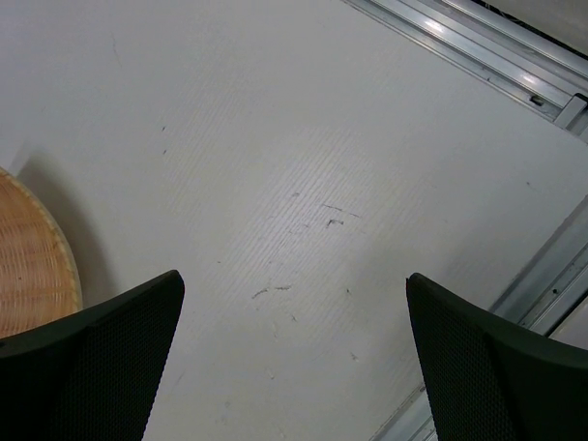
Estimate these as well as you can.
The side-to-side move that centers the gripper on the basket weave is 26.2 cm to the left.
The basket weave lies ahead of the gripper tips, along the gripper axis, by 11.7 cm.
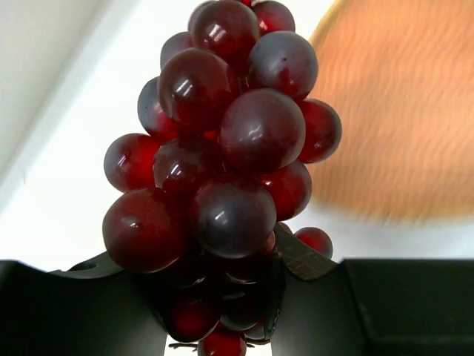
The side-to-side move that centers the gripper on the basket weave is 13.7 cm to the right.
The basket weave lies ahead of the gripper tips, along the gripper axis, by 14.3 cm.
